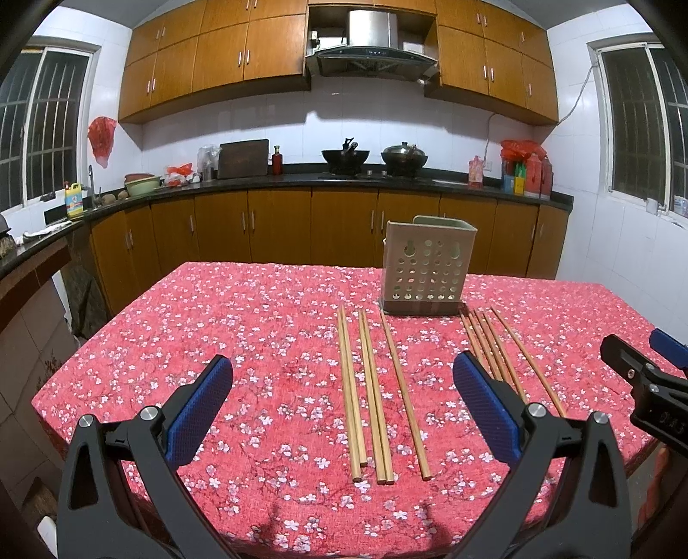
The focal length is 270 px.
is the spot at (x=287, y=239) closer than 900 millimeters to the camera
no
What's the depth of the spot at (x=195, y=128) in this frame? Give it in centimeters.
Around 173.0 centimeters.
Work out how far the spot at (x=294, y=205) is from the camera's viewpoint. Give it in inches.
Roughly 58.0 inches from the viewpoint.
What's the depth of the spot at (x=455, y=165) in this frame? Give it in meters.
Looks like 1.894 meters.
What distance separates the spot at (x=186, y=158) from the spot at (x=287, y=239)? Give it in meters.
Approximately 1.321 meters.
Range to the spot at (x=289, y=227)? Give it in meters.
About 1.522 meters.
